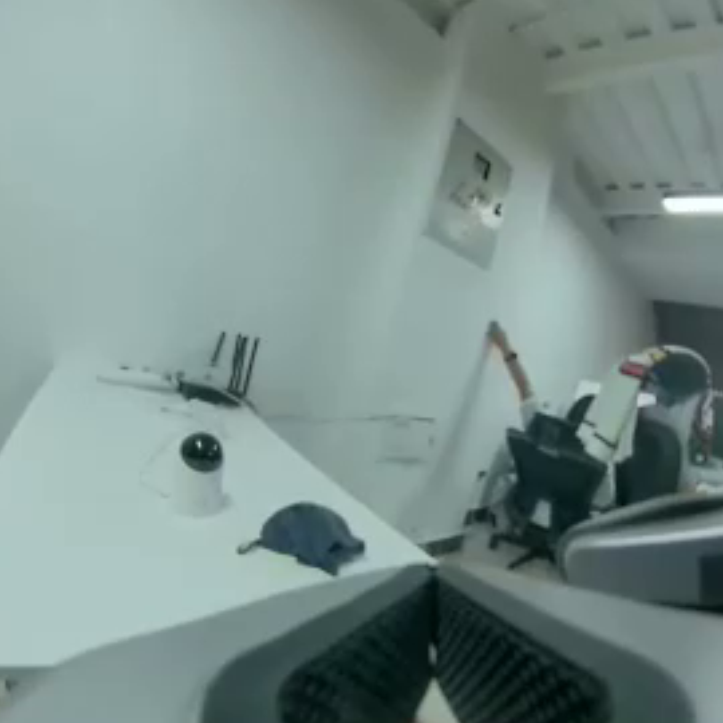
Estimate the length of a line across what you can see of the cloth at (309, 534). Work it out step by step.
Real size: about 13.7 cm
Opposite edges: (264, 524), (366, 548)
Size in the image = sqrt((366 - 264)^2 + (548 - 524)^2) = 105 px
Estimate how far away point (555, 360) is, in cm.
290.1
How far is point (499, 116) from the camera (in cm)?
179.5
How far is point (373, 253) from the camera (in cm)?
168.4
